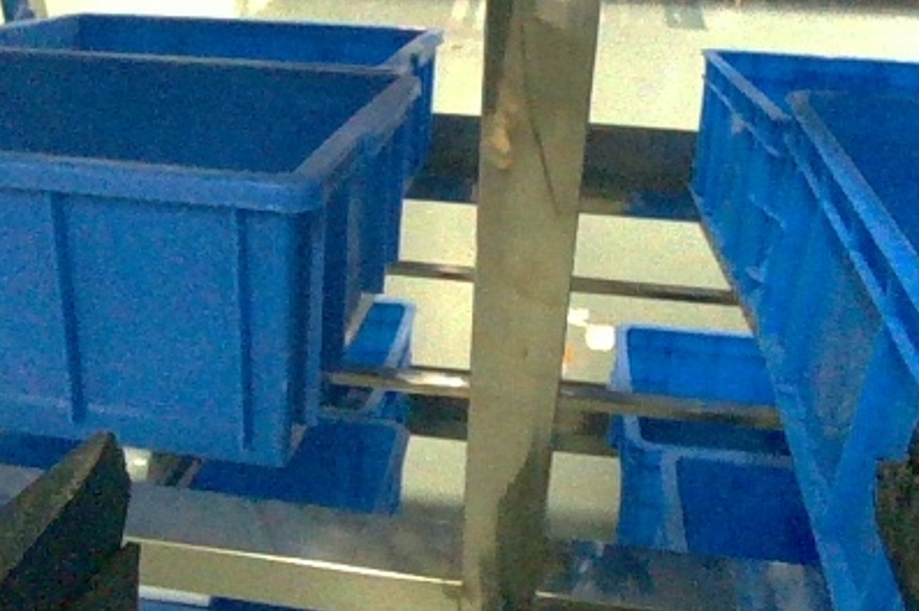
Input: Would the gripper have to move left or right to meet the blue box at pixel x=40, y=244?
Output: left
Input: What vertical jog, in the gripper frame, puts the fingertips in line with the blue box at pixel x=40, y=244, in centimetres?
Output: down by 18.3 centimetres
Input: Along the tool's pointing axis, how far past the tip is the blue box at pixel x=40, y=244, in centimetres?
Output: approximately 34.6 centimetres
